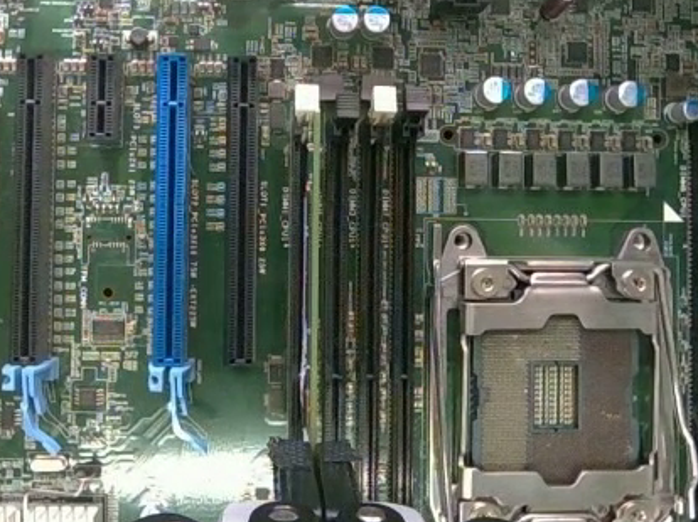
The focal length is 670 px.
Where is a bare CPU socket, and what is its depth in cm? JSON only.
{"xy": [553, 383], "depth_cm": 20.1}
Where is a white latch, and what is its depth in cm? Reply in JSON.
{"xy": [307, 100], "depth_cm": 18.6}
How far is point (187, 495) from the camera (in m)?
0.200
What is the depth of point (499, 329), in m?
0.197
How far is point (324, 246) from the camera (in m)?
0.201
